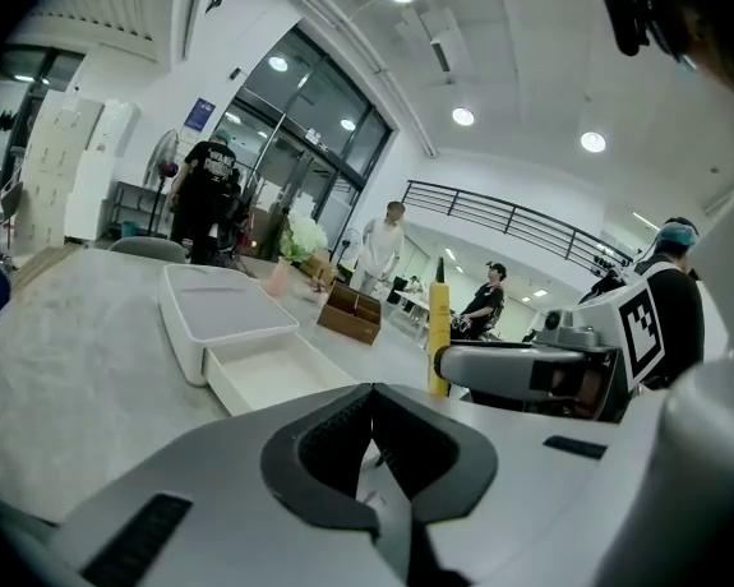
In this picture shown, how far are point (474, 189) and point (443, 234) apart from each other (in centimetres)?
150.1

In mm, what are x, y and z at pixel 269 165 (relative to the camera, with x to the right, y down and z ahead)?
(-1810, -2375, 2950)

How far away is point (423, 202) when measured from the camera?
4.99 m

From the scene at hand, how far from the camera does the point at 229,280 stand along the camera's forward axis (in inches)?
15.34

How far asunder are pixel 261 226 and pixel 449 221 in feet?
14.52

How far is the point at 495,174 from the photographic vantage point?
13.079 ft

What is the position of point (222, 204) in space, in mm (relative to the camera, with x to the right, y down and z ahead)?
(-1698, -1032, 1830)

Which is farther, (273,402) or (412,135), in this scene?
(412,135)

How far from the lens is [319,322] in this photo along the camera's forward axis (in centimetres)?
59.5

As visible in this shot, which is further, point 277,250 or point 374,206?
point 374,206

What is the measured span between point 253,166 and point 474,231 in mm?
4935

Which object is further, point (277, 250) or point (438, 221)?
point (438, 221)

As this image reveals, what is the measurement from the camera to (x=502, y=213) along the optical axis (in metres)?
3.90

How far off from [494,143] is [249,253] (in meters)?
6.35

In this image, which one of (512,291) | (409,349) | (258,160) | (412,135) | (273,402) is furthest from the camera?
(512,291)

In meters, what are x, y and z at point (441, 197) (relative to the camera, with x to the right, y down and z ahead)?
(2.028, -2.638, 4.733)

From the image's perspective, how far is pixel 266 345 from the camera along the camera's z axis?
0.34m

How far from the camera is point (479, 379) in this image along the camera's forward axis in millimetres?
107

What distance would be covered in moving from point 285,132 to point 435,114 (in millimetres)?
3679

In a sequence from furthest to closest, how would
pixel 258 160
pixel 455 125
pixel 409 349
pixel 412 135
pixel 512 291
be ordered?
1. pixel 512 291
2. pixel 412 135
3. pixel 455 125
4. pixel 258 160
5. pixel 409 349

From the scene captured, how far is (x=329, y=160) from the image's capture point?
365.5 centimetres

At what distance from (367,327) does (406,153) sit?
5801 millimetres

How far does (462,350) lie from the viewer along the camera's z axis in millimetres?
117
